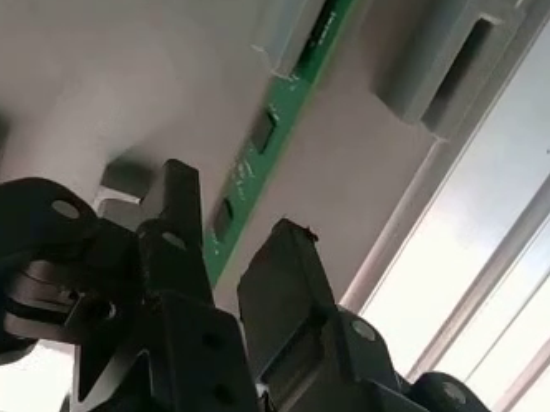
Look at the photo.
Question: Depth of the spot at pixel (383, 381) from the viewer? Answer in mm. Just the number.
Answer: 114

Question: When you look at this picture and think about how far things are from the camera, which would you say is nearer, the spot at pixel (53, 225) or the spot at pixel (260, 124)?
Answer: spot at pixel (53, 225)

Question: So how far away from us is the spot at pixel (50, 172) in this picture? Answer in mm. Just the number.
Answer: 194

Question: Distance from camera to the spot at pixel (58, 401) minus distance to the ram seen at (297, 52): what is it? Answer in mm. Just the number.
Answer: 77

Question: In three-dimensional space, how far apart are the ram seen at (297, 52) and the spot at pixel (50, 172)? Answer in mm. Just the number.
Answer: 82

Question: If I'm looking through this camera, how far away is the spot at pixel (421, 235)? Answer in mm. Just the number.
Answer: 227

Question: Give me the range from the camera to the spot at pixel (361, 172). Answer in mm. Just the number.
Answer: 208

